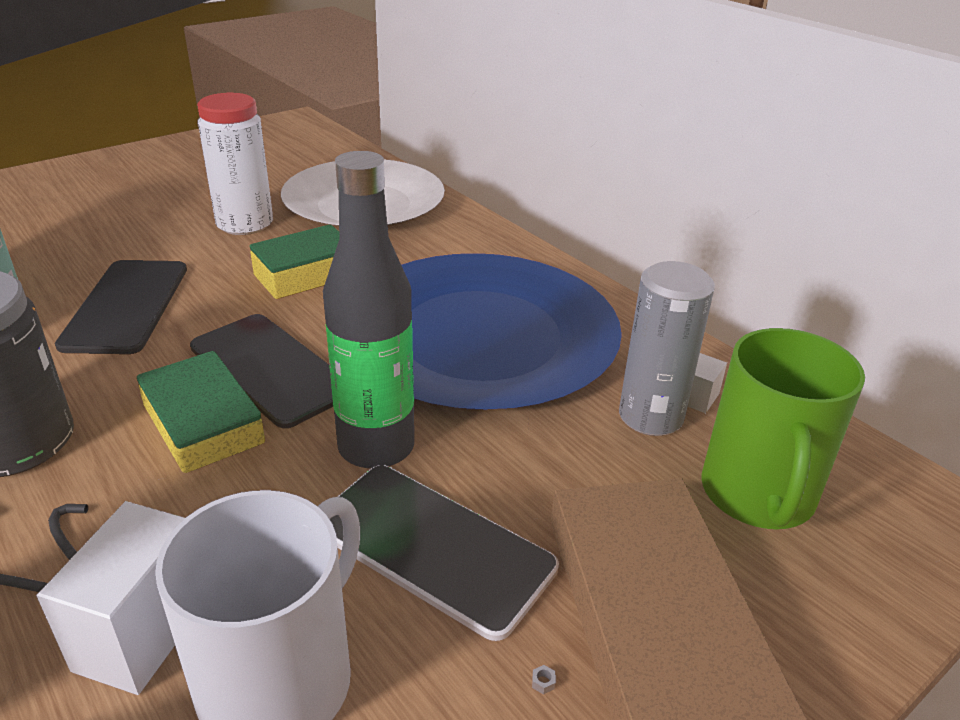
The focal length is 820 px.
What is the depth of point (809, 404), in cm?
51.1
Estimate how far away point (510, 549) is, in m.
0.544
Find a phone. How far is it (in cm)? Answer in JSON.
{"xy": [446, 552], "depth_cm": 54.0}
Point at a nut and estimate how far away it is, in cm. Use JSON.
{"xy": [543, 673], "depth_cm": 47.5}
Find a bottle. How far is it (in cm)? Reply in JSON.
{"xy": [368, 323], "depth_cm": 53.9}
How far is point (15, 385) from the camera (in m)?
0.561
